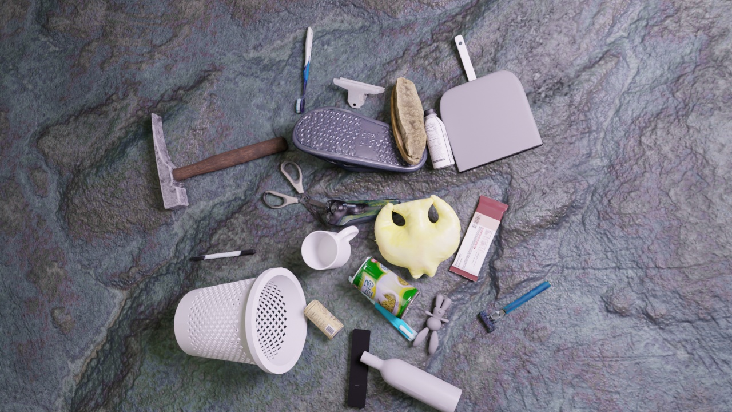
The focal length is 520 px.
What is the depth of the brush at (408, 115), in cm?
101.4
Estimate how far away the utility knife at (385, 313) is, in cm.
103.6
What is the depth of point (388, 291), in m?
0.979
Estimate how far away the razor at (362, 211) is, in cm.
103.8
